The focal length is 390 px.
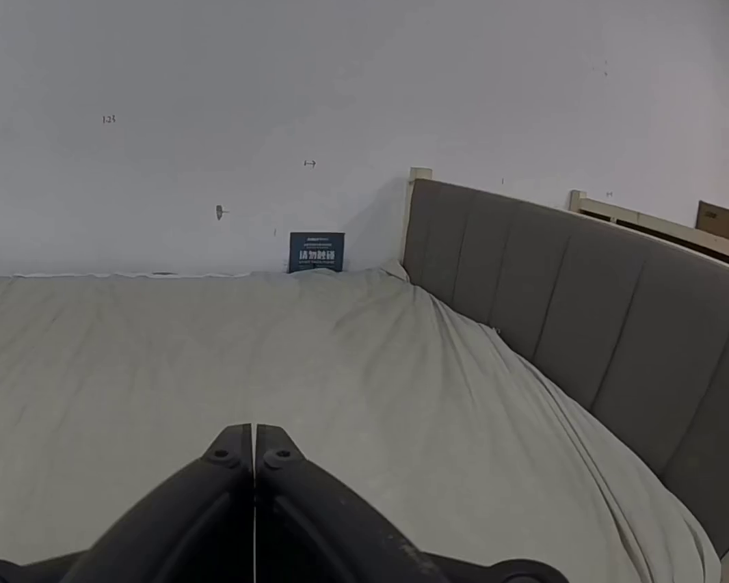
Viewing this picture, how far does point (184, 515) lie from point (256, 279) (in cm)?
105.4

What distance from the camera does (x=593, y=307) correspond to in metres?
0.561

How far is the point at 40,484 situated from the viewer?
0.986 ft

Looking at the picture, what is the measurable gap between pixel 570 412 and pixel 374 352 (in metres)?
0.360

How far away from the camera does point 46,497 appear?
0.956 ft

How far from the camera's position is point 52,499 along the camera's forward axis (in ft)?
0.961

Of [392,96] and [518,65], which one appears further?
[518,65]

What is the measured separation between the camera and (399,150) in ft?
4.000

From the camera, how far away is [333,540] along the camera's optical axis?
0.204ft

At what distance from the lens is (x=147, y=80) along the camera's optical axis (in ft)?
2.844

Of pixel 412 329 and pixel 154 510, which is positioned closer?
pixel 154 510

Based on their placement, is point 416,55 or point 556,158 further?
point 556,158

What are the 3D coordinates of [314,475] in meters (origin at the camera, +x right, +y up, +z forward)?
(-0.010, -0.043, 0.084)

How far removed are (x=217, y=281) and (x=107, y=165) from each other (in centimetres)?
48.8

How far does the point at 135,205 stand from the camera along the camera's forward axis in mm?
979

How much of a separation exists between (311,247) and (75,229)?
75.4 centimetres

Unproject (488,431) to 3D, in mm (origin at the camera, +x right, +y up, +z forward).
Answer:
(186, -199, 532)

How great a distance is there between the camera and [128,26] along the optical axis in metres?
0.786

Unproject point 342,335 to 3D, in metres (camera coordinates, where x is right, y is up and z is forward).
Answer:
(-0.041, -0.087, 0.777)

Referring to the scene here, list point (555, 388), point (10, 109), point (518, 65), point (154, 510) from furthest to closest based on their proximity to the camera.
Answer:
point (518, 65) > point (10, 109) > point (555, 388) > point (154, 510)

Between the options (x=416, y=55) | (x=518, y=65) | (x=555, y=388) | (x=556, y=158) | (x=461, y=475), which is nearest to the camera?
(x=461, y=475)

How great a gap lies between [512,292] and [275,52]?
2.976ft

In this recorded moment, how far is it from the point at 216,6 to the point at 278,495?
1229 mm
